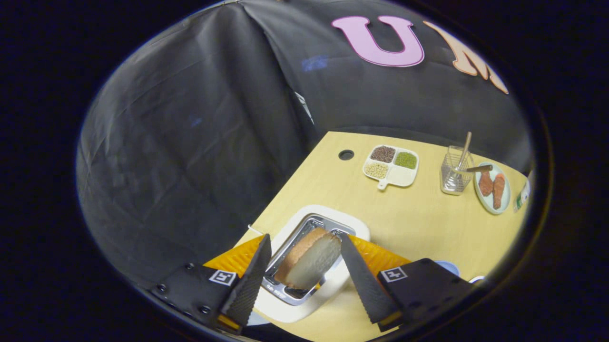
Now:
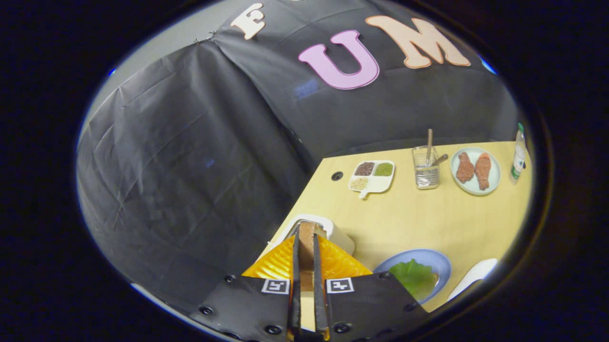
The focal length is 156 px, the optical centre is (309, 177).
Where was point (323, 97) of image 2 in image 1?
[348, 65]
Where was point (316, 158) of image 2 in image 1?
[318, 127]
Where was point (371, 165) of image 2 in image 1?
[391, 151]
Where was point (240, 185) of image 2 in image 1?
[222, 149]
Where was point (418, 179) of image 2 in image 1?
[446, 182]
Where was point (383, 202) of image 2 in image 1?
[403, 198]
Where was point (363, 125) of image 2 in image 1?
[386, 105]
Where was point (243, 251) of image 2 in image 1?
[216, 231]
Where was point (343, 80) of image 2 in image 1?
[379, 55]
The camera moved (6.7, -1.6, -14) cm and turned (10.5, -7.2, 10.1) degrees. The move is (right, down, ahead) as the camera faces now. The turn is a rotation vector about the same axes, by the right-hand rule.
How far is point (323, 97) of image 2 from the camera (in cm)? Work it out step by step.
Match in image 1: (348, 65)
Lens distortion: too large to triangulate
Depth ≈ 64.4 cm
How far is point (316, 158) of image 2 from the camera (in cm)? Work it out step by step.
Match in image 1: (318, 127)
Lens distortion: too large to triangulate
Depth ≈ 93.4 cm
